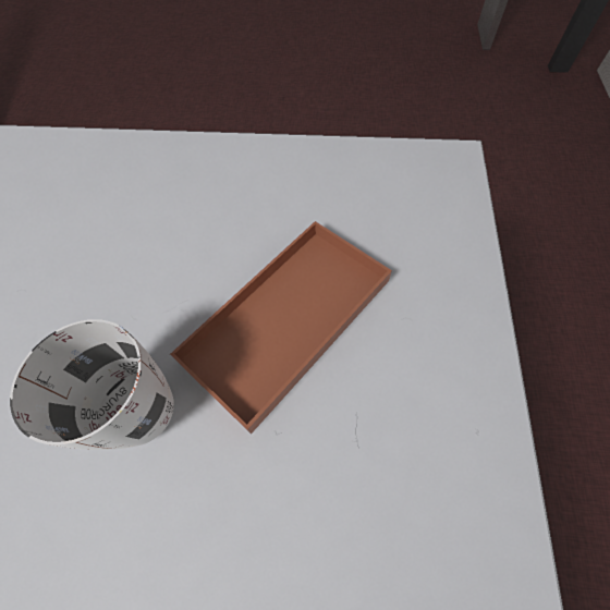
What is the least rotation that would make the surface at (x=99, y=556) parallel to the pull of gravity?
About 90°.
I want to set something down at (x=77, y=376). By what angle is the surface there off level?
About 83°.
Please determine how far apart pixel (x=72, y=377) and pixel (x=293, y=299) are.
About 16.2 cm.
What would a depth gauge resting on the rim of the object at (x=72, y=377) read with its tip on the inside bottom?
About 7.0 cm.
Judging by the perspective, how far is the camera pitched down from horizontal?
About 62°.
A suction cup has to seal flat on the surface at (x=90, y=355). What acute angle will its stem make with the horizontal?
About 6°.
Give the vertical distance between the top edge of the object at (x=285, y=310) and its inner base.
About 1.4 cm.
